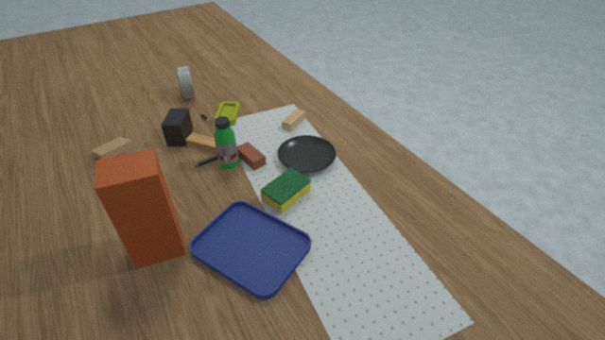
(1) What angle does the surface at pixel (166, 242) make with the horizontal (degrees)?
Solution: about 90°
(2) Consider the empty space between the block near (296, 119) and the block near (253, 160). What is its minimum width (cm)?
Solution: about 11.2 cm
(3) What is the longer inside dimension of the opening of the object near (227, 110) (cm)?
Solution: about 7.2 cm
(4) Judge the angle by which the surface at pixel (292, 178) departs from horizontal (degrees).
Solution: about 0°
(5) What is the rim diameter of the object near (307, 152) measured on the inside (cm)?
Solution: about 13.0 cm
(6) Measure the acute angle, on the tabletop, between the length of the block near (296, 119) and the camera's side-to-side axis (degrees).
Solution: about 59°
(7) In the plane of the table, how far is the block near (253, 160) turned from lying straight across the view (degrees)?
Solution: about 49°
